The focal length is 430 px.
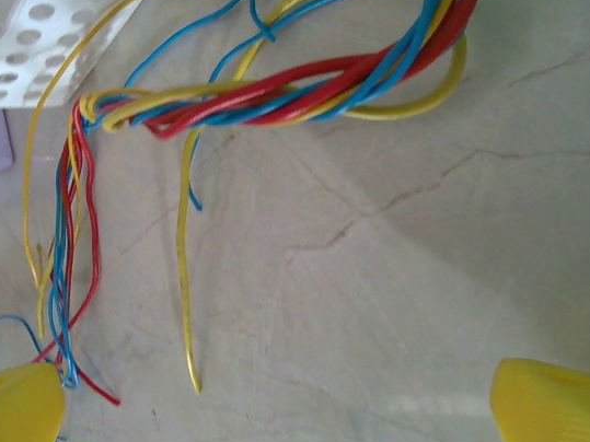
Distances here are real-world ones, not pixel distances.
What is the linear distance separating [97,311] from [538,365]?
22.2cm

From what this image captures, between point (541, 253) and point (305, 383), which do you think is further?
point (305, 383)

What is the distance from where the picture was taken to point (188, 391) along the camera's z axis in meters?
0.197

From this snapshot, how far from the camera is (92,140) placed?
0.695 ft

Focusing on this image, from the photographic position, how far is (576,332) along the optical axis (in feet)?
0.329

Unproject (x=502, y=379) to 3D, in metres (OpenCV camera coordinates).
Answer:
(0.044, 0.033, 0.093)

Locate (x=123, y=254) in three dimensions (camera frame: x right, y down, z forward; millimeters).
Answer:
(-87, 17, 212)

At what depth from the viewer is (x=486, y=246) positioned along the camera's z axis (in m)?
0.109

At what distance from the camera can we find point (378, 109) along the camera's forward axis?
10.6 centimetres

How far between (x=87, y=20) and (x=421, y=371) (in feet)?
0.565

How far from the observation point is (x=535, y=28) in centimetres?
9.5

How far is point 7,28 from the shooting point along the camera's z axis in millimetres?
144

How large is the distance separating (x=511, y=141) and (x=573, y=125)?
0.012 meters

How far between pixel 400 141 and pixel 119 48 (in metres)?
0.136

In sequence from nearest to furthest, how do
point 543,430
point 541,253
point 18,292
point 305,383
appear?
point 543,430 < point 541,253 < point 305,383 < point 18,292

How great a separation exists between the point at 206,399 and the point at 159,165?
0.106m

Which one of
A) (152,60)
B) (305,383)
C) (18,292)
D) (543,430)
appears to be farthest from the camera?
(18,292)

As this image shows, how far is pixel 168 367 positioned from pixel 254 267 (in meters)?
0.085

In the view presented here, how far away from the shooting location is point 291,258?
5.76 inches

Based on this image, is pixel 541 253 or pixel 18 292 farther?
pixel 18 292

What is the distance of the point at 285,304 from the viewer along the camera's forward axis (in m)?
0.152

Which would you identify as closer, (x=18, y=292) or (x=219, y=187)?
(x=219, y=187)

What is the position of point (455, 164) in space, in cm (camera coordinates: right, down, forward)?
(4.0, -1.4, 11.0)
